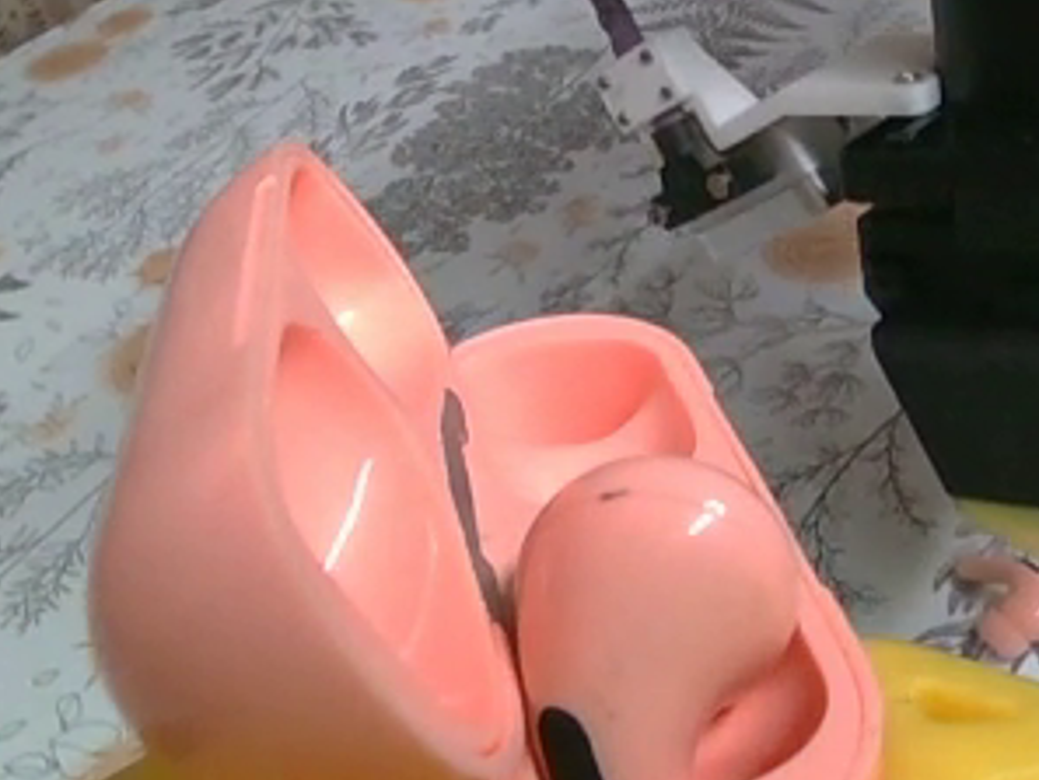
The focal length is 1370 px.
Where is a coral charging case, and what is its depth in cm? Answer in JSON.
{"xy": [302, 645], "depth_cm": 5.4}
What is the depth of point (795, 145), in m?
0.294
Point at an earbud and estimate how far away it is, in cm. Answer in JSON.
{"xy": [659, 575], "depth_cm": 6.7}
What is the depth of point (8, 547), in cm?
39.0
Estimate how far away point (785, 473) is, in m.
0.376
